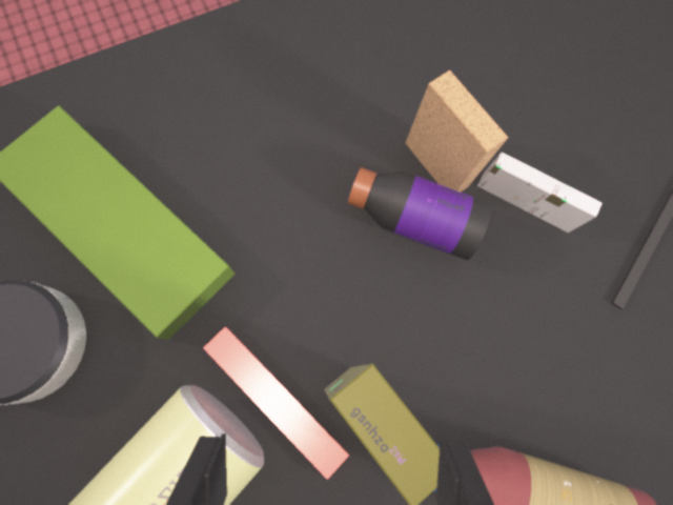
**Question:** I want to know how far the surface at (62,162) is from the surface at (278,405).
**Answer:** 24.6 cm.

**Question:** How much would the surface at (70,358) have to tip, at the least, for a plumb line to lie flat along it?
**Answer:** 0°.

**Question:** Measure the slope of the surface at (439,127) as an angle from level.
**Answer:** 90°.

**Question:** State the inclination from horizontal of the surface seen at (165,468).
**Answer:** 7°.

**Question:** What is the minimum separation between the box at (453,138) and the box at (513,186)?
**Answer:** 0.8 cm.

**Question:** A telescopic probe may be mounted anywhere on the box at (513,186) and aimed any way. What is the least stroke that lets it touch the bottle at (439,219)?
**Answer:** 2.4 cm.

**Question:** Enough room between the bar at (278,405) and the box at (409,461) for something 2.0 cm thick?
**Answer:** No.

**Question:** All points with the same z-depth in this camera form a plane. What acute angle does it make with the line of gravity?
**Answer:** 75°.

